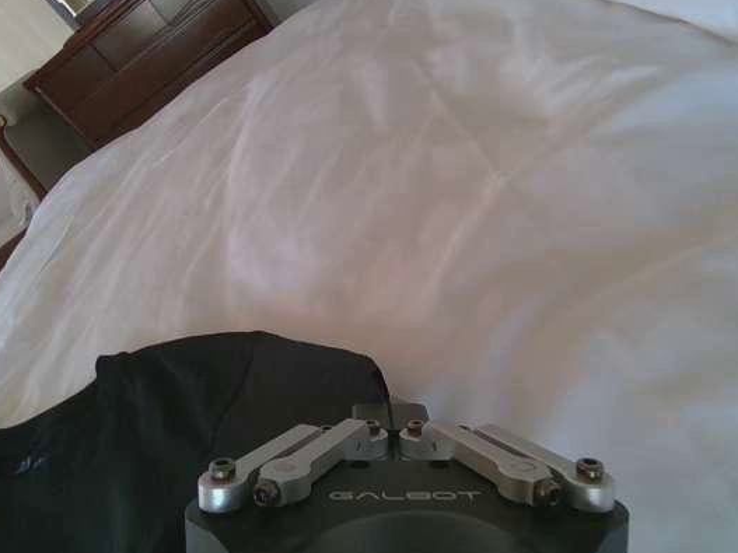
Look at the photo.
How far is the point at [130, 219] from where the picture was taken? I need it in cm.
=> Somewhere near 78.9 cm.
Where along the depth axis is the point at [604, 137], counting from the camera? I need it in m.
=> The camera is 0.327 m from the point at [604, 137].
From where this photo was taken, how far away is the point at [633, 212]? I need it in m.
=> It's roughly 0.278 m from the lens.
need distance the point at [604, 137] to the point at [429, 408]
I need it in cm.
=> They're about 19.4 cm apart.
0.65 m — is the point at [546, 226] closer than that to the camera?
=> Yes.
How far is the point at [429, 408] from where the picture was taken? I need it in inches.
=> Around 10.2 in.
